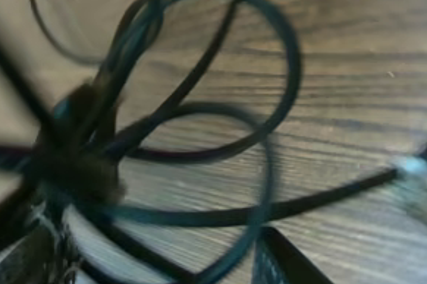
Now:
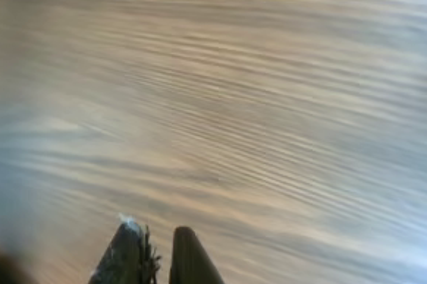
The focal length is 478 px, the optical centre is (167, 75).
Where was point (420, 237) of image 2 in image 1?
out of view
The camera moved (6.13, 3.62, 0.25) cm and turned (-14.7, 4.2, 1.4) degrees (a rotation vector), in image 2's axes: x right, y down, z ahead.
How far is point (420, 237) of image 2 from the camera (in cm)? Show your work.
Match in image 1: out of view, so can't triangulate
Depth ≈ 17.5 cm
